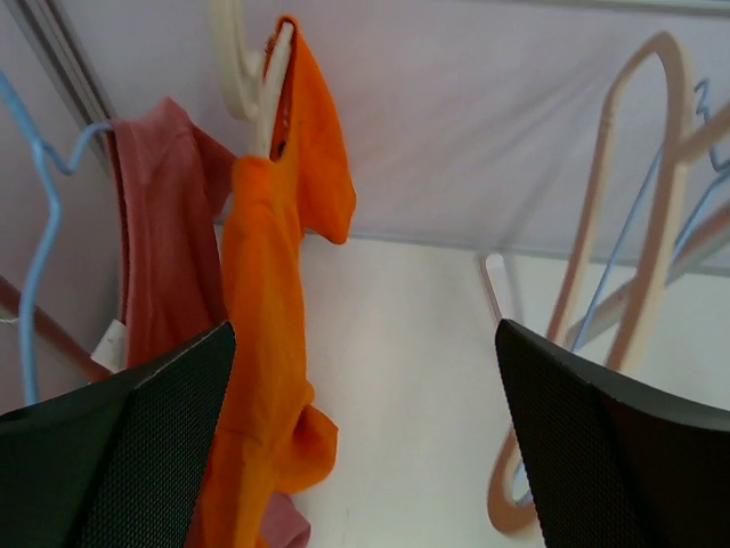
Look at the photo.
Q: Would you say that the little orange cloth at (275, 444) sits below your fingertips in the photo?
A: Yes.
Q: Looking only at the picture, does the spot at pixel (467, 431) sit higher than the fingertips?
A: No.
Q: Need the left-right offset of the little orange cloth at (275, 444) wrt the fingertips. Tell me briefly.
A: 39mm left, more or less.
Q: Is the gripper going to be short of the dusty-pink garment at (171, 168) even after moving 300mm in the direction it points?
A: no
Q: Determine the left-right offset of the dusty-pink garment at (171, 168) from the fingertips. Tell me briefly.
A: From here, 142mm left.
